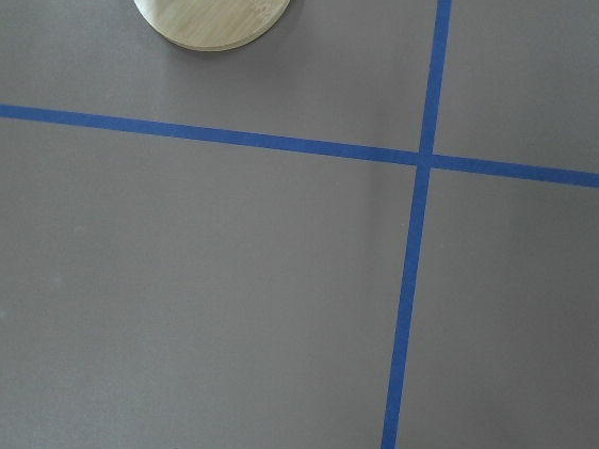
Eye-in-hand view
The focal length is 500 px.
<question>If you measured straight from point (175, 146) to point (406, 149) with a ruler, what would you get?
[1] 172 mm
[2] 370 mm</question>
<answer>[1]</answer>
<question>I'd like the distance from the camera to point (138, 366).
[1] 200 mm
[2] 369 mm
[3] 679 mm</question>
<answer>[2]</answer>
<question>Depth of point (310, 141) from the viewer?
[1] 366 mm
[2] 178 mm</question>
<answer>[1]</answer>
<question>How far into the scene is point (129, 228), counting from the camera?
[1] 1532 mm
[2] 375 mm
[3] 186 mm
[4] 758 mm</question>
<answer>[2]</answer>
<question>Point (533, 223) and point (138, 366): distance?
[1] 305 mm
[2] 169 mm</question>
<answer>[1]</answer>
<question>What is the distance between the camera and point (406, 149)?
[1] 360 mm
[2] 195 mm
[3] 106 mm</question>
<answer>[1]</answer>
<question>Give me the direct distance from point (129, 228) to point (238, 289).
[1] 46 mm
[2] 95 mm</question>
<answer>[2]</answer>
